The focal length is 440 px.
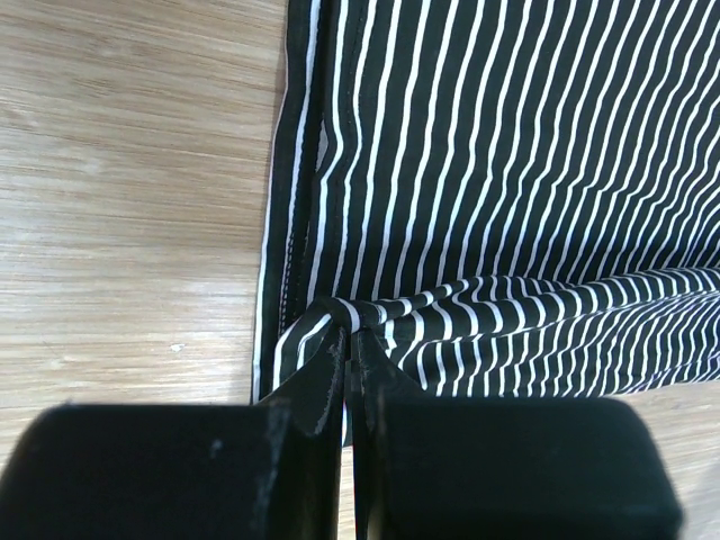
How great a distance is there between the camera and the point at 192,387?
0.587 feet

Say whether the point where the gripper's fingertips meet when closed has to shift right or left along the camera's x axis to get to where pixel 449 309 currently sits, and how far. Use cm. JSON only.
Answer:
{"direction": "right", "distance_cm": 4.1}

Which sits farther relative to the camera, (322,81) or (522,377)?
(522,377)

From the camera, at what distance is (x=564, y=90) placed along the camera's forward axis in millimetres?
180

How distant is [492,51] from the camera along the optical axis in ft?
0.528

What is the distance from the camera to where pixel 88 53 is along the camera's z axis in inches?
4.68

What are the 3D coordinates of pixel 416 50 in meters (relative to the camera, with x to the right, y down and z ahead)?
(0.019, -0.077, 0.152)

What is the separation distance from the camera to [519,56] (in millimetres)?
166

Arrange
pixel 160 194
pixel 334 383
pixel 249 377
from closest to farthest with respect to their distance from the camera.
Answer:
pixel 334 383 → pixel 160 194 → pixel 249 377

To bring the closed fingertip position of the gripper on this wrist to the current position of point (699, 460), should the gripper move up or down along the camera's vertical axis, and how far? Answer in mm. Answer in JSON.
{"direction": "down", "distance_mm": 153}

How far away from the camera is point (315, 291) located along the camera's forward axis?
180 mm

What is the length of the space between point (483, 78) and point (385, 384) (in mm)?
129

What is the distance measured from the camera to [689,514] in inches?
17.83

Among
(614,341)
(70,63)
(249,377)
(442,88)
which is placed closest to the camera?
(70,63)

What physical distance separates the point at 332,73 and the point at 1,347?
143mm

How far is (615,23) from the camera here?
0.173 metres

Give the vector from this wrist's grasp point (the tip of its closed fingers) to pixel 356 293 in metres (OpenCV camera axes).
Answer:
(0.001, -0.009, 0.039)

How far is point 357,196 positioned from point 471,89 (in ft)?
0.194

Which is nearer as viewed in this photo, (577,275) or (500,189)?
(500,189)

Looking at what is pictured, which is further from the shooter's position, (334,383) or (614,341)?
(614,341)

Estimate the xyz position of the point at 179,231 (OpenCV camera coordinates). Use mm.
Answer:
(-61, -14, 149)

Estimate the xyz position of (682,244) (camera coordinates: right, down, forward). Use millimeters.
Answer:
(182, -16, 247)

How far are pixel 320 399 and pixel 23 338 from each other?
0.412ft

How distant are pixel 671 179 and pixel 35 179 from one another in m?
0.270

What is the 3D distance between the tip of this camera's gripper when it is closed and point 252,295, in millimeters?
44

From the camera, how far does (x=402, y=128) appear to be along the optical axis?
16.4cm

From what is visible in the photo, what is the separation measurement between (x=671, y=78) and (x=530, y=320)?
0.125 meters
